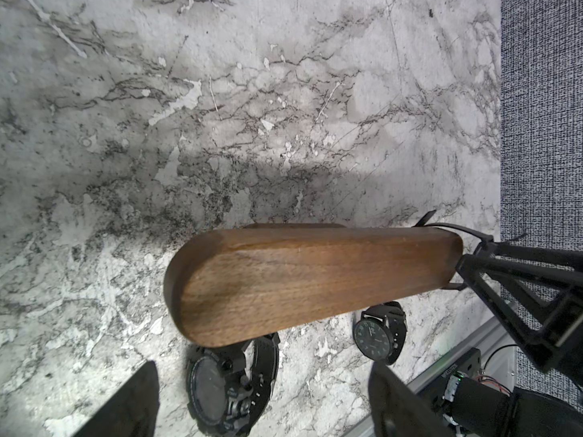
If pixel size alone were used to judge real size, would that method underestimate or overestimate the green-dialled watch at (x=380, y=337) relative to the chunky watch at (x=232, y=392)?
[a] overestimate [b] underestimate
Answer: [b] underestimate
Which way would a fan aimed from the chunky watch at (x=232, y=392) at the green-dialled watch at (x=380, y=337) push the air, left or right as seen by the camera?
[a] left [b] right
Answer: [b] right
To line the chunky watch at (x=232, y=392) up horizontally with the green-dialled watch at (x=380, y=337) in the image, which way should it not slide, right or left?
[a] left [b] right
Answer: [a] left
With +z pointing forward from the camera, does the green-dialled watch at (x=380, y=337) have the lesser z coordinate compared with the chunky watch at (x=232, y=392)?
[a] no [b] yes
Answer: [a] no
